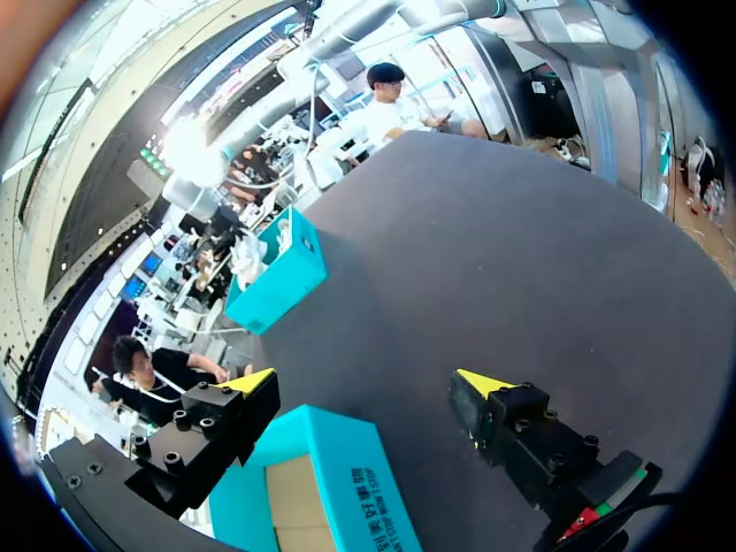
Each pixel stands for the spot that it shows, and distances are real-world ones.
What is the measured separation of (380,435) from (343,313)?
279 mm

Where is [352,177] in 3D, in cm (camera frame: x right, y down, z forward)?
(-6.1, -47.7, 104.6)

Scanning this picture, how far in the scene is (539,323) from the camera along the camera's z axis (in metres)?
0.270

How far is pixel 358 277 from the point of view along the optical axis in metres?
0.573

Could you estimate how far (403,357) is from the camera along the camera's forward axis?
37.9cm

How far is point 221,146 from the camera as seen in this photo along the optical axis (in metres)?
0.579

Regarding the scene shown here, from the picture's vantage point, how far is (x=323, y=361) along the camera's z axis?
477mm

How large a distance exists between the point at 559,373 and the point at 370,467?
0.266 metres

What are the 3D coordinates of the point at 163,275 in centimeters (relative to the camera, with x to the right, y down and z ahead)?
(-466.6, -14.4, 419.7)

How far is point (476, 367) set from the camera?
29.6cm

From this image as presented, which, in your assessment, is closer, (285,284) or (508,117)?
(285,284)

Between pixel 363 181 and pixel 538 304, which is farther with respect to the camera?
pixel 363 181

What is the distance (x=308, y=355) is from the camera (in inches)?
20.17

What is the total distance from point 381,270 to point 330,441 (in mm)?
378

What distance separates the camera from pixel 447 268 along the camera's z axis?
430 mm

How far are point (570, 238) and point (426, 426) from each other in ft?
1.231

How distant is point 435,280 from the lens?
1.420 feet

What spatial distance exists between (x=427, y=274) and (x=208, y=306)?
3294 millimetres

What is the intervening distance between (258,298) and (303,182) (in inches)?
107.69

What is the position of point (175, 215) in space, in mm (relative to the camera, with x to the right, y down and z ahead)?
(-4612, -1600, 4406)

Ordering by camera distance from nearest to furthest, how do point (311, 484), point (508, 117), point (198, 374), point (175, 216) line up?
1. point (311, 484)
2. point (198, 374)
3. point (508, 117)
4. point (175, 216)

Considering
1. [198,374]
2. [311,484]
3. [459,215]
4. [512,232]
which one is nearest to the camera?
[311,484]
